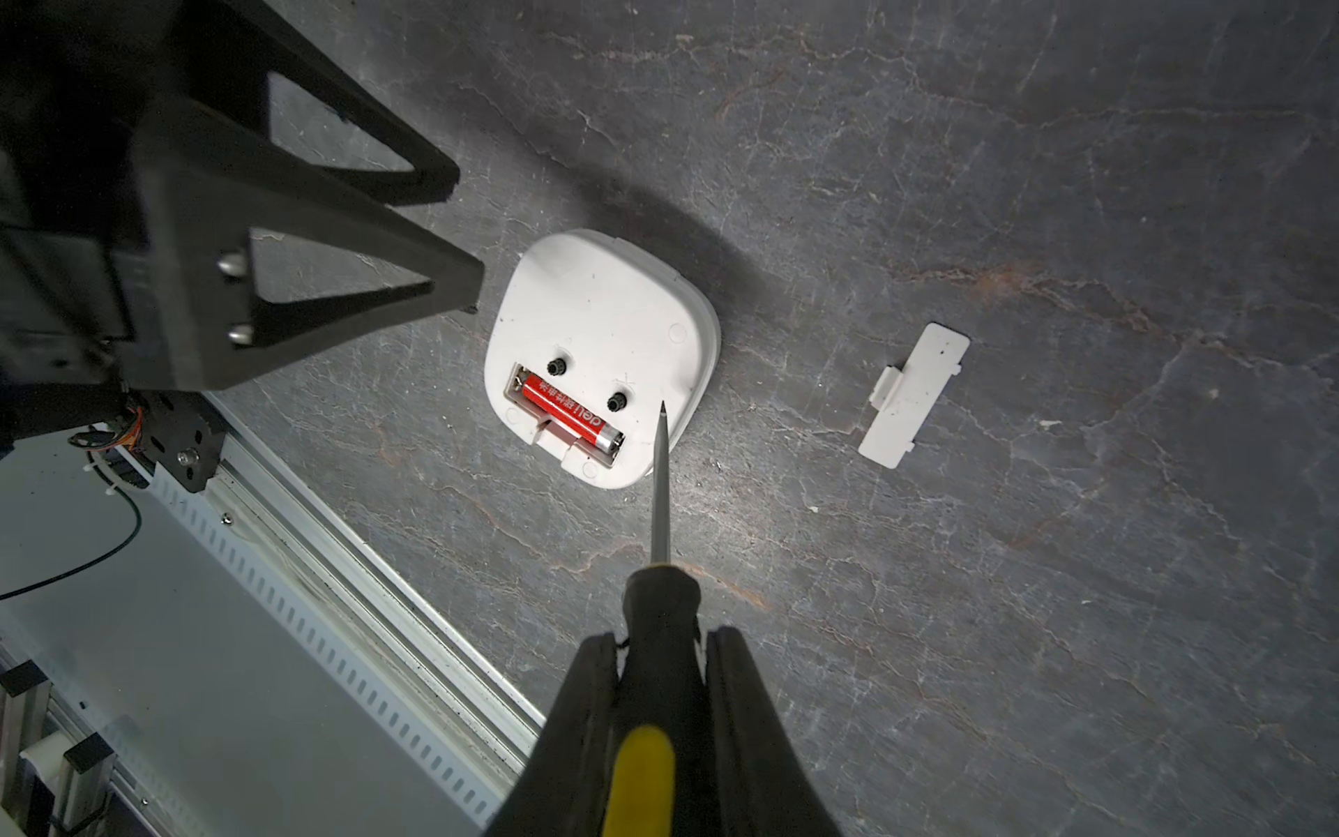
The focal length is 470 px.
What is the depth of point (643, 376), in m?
0.192
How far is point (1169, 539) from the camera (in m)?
0.183
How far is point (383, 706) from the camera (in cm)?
35.4
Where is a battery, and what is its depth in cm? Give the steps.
Pixel: (541, 393)
Edge pixels: (516, 377), (618, 446)
Apparent span = sqrt((618 - 516)^2 + (446 - 377)^2) = 123 px
Physical span: about 5.5 cm
Depth = focal length * physical span / apparent span = 470 * 5.5 / 123 = 21.0 cm
